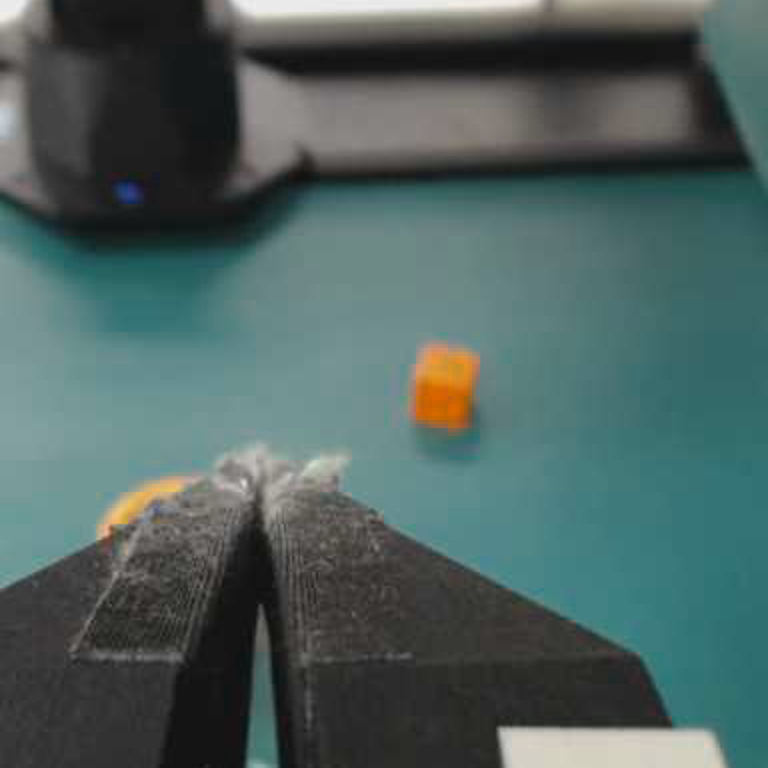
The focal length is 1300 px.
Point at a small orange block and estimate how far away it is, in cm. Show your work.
Position in the image: (445, 373)
Opposite edges: (436, 427), (450, 344)
Span in the image = sqrt((450 - 436)^2 + (427 - 344)^2) = 84 px
True span: about 3.4 cm
Depth = focal length * true span / span in the image = 1300 * 3.4 / 84 = 52.6 cm
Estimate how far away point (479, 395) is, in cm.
54.3
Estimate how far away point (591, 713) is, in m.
0.083
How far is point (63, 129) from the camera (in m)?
0.608
